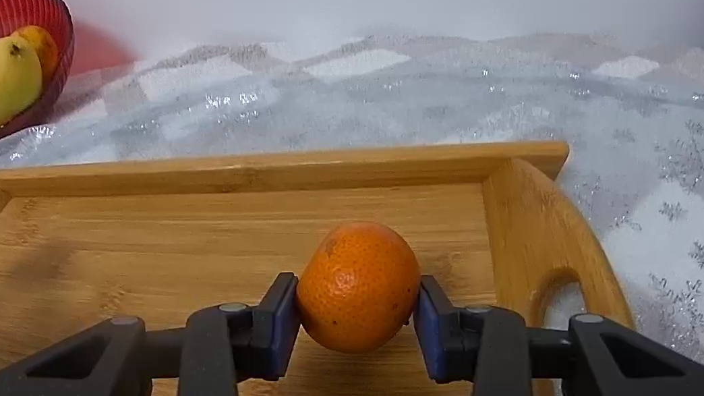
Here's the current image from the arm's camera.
Input: How far does the camera sit from the wooden tray?
[A] 51.9 centimeters [B] 23.7 centimeters
Output: B
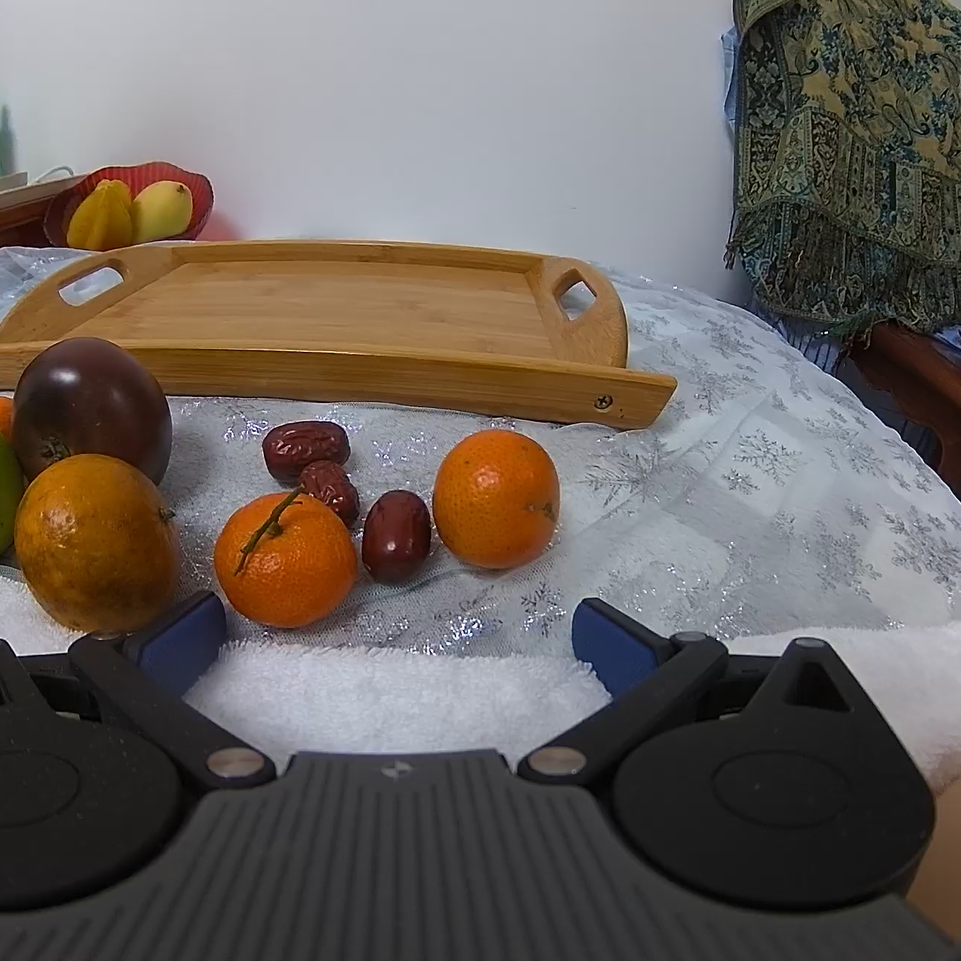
Input: How far does the camera sit from the small orange at x=497, y=491?
[A] 3.8 centimeters [B] 15.0 centimeters [C] 7.5 centimeters [D] 1.9 centimeters
Output: B
